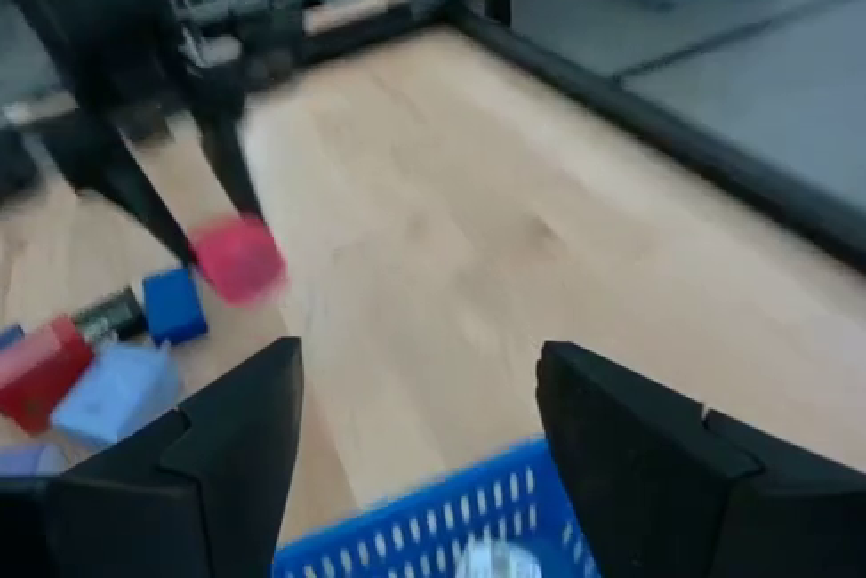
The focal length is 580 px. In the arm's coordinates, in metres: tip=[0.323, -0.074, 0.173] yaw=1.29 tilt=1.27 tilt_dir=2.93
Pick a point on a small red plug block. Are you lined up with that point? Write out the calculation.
Small red plug block: pixel (235, 246)
Spot straight below the gripper: below the image
Error right in the image ≈ -0.080 m
Error up in the image ≈ 0.129 m
Image right, in the arm's axes = (cos(yaw), sin(yaw)) = (cos(1.29), sin(1.29)) = (0.277, 0.961)
Image up, in the arm's axes = (-sin(yaw), cos(yaw)) = (-0.961, 0.277)
Move = error right * image right + error up * image up = -0.080 * (0.277, 0.961) + 0.129 * (-0.961, 0.277) = (-0.146, -0.041) m
Goal = tip + move = (0.323, -0.074) + (-0.146, -0.041) = (0.177, -0.115) m
Distance to move = sqrt((-0.146)^2 + (-0.041)^2) = 0.152 m
Lined up (within 0.02 m)? 0.152 >= 0.02, so no
